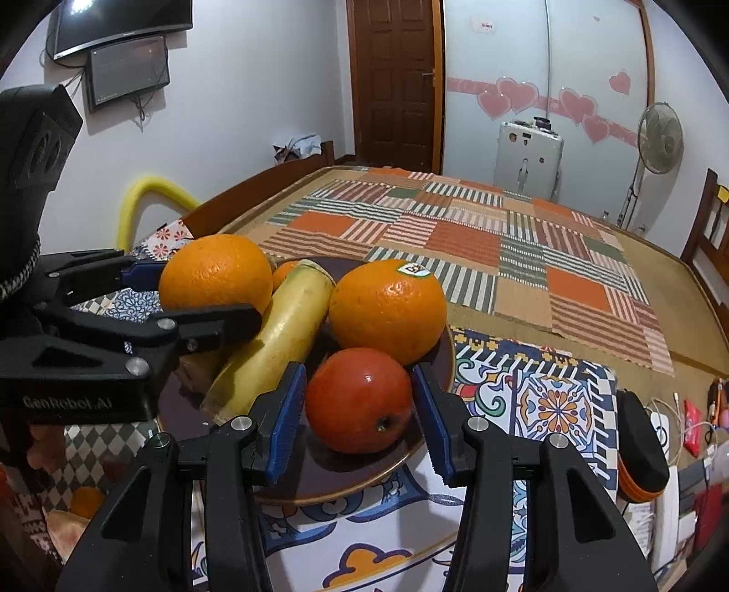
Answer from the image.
Locate a red fruit and estimate the distance from the camera (cm). Return JSON.
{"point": [360, 401], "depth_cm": 10.3}
Where along the depth axis is the sticker orange, counting from the camera? (in cm) Return JSON.
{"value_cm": 13.5}
Estimate how far from the lens the point at (337, 98) is. (in cm) Return JSON.
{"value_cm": 211.5}
What's the distance from my viewpoint to the point at (345, 489)? (in cm) Return JSON.
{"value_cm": 9.9}
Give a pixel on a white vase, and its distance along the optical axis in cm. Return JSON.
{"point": null, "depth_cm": null}
